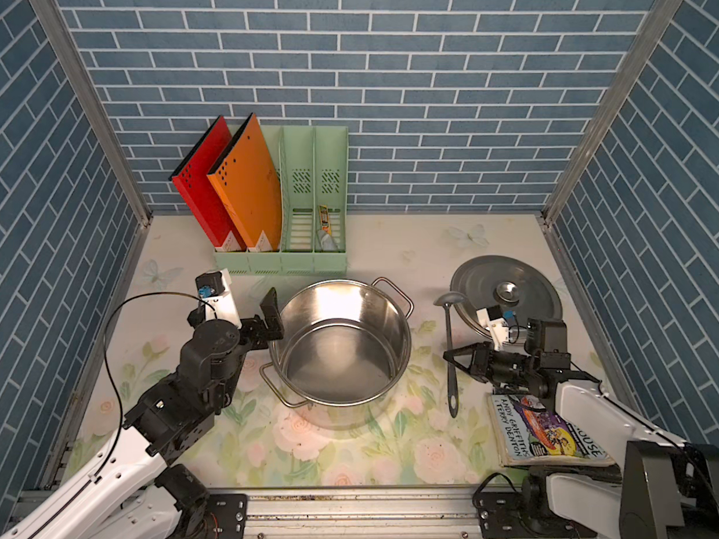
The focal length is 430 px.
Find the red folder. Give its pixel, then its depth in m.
(191, 175), 0.906 m
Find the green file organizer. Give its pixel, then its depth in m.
(313, 163), 1.106 m
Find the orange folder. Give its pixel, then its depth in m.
(246, 178), 0.909 m
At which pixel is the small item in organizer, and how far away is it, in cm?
(328, 241), 114.7 cm
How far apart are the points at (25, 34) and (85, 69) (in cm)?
14.2
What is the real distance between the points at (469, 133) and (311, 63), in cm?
43.0
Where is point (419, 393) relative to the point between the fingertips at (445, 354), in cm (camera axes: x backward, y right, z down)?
-3.9, -4.3, 9.2
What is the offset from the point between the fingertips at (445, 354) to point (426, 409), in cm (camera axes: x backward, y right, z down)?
-1.4, -3.5, 11.6
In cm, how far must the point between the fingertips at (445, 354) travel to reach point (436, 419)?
13.5
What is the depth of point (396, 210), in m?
1.271
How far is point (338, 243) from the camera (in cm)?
115.9
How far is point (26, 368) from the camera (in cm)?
78.6
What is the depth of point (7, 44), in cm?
74.5
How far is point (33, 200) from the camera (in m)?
0.800
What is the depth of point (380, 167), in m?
1.136
